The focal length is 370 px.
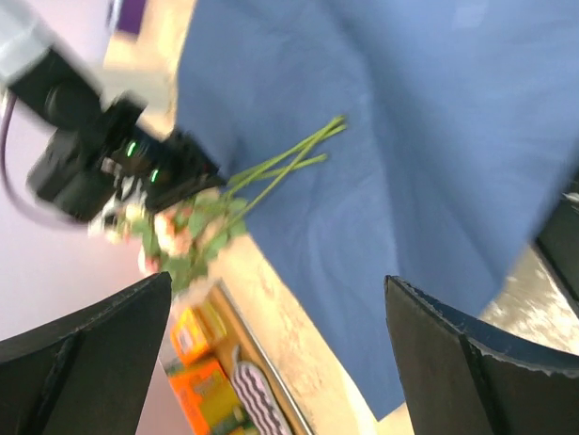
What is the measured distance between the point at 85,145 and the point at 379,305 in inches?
13.49

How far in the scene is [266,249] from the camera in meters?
0.54

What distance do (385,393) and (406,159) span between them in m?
0.27

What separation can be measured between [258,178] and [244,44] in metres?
0.18

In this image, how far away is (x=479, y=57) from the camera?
0.965 feet

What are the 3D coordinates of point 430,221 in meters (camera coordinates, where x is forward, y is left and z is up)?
(0.352, -0.137, -0.004)

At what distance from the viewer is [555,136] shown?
26.6 cm

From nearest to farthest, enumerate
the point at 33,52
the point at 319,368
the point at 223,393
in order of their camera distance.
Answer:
1. the point at 33,52
2. the point at 319,368
3. the point at 223,393

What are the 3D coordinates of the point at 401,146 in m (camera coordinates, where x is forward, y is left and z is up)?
(0.359, -0.111, 0.070)

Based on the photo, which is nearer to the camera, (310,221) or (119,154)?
(119,154)

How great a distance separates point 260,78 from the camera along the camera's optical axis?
483mm

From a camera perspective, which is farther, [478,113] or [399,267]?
[399,267]

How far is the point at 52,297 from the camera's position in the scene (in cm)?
70.5

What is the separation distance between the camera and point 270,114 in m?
0.48

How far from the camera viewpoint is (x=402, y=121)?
1.162 ft

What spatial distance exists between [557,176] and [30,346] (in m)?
0.33

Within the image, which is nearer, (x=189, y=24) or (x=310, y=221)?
(x=310, y=221)

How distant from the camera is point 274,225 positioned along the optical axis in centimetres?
51.4

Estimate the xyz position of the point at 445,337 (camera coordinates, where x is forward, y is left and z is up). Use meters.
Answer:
(0.089, -0.038, -0.030)

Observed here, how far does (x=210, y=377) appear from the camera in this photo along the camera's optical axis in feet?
2.11

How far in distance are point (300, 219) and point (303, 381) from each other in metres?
0.24

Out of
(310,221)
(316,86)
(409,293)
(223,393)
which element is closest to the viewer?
(409,293)

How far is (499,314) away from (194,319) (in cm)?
46.0
